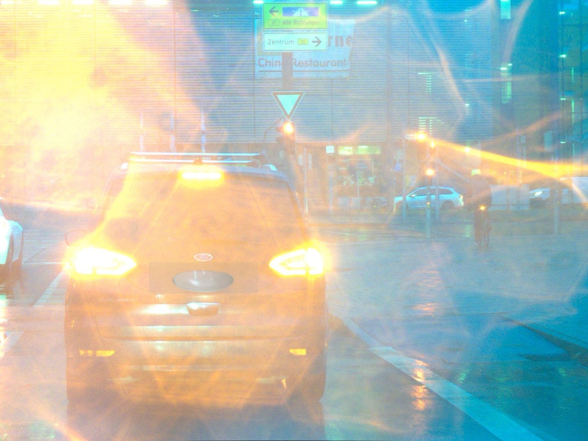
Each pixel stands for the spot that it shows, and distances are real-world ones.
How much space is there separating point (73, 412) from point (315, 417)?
61.3 inches

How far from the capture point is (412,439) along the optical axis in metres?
7.99

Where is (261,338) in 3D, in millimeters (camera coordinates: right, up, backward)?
(-208, -752, -8105)

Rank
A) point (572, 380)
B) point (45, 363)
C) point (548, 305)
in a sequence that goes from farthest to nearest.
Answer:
1. point (548, 305)
2. point (572, 380)
3. point (45, 363)

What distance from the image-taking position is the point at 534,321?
14.2 m

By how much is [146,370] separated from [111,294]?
536 mm

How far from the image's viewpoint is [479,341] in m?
12.9

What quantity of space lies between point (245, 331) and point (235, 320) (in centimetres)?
17

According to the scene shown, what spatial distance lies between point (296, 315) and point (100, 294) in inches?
50.2

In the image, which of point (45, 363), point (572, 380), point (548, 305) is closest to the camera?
point (45, 363)

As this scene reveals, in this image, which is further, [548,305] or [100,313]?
[548,305]

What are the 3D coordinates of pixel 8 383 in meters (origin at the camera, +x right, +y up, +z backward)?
(-1.79, -1.01, -7.87)

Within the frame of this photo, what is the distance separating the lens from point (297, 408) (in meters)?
8.17

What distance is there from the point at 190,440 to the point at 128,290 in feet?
3.37

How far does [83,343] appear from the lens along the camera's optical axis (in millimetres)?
8083

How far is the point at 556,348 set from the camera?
1272 cm

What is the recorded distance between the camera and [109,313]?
803 centimetres

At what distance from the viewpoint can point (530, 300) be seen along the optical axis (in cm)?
1586

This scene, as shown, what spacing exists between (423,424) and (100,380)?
210 centimetres

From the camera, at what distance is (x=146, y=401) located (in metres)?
8.04

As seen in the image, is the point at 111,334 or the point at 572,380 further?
the point at 572,380

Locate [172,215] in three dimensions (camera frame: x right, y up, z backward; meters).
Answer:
(-0.78, 0.03, -8.11)

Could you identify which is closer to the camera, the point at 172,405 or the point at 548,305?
the point at 172,405
